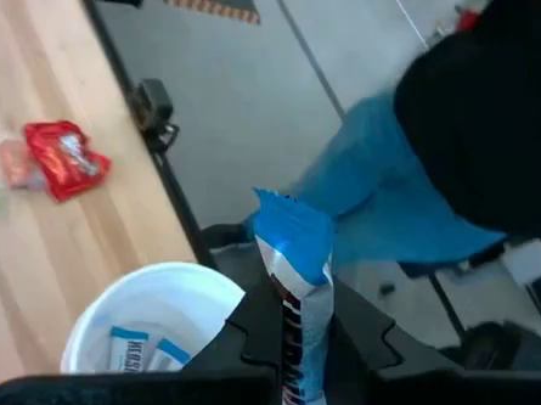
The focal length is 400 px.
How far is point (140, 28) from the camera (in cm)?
177.0
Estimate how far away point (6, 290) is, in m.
0.334
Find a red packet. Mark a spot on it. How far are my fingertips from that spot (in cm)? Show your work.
Where the fingertips would meet: at (300, 291), depth ≈ 11.0 cm
Red packet: at (74, 168), depth ≈ 39.5 cm
Ahead = object depth - fingertip depth = 39.5 - 11.0 = 28.5 cm
Right of the fingertips ≈ -20.1 cm
Down from the fingertips ≈ -7.4 cm
Total distance = √(ahead² + right² + down²) = √(28.5² + (-20.1)² + (-7.4)²) = 35.7 cm
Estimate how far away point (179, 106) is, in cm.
168.7
